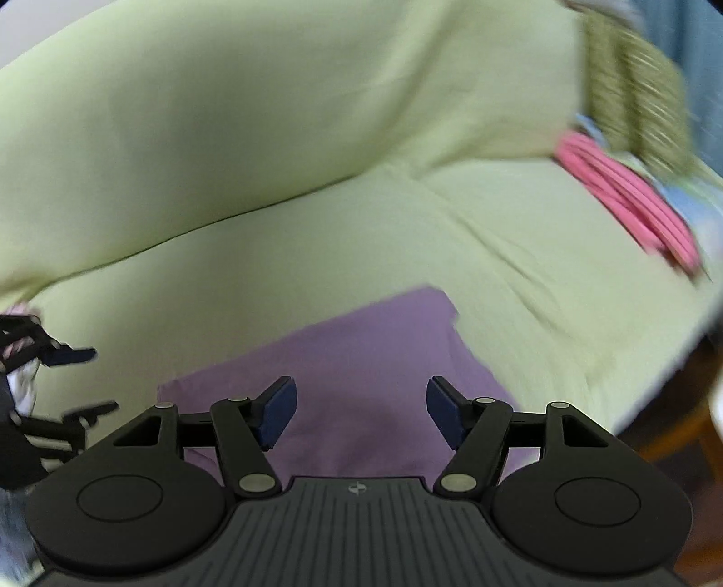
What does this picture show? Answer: It shows a purple piece of cloth lying on a sofa with a light green cover, with my black gripper fingers in front of it and other folded textiles in the background.
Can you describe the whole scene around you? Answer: My black gripper is facing a sofa draped in a pale green cover, with a purple cloth laid out on the seat. Towards the upper right, out of focus, are a folded pink textile and some green and blue fabrics. At the left edge there is part of another black mechanical device.
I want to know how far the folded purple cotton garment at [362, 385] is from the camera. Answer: I'd estimate 13.6 in.
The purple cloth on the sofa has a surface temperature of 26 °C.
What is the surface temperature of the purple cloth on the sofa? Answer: 26 °C
